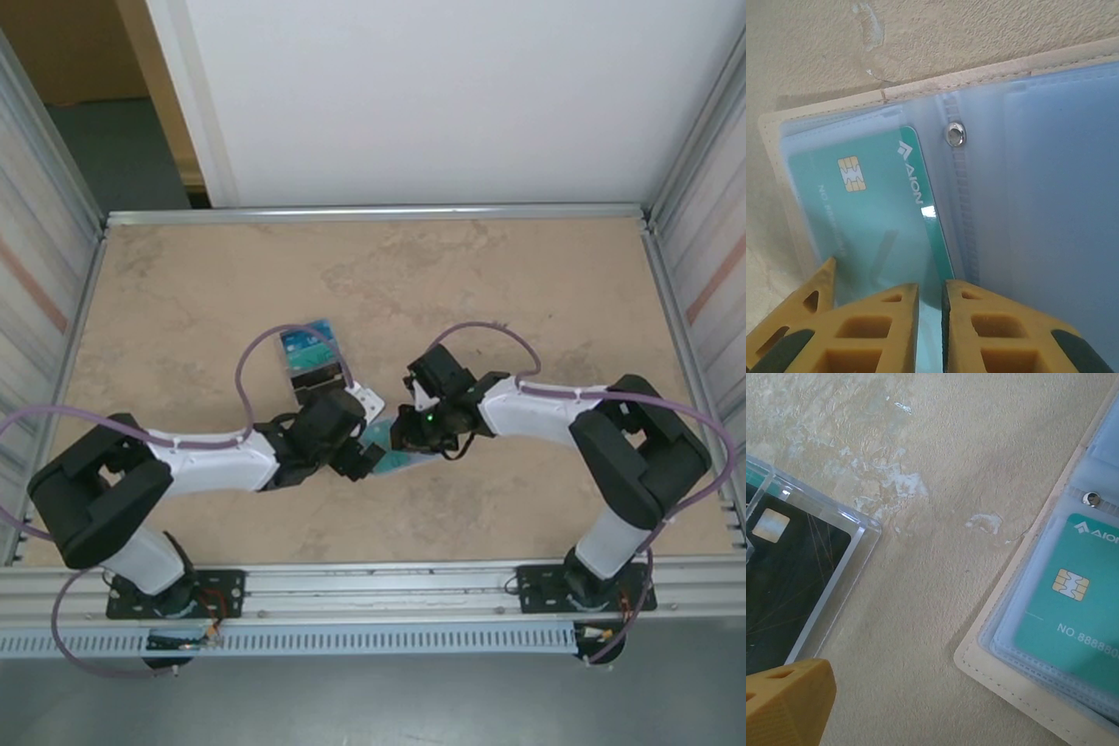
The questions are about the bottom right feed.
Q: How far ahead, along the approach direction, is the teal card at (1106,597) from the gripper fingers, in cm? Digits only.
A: 2.0
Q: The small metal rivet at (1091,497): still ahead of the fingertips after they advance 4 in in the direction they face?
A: No
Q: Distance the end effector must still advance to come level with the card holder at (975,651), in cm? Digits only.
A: 2.1
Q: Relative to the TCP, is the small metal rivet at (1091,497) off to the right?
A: Yes
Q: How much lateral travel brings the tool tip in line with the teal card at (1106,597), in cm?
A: 4.4 to the right
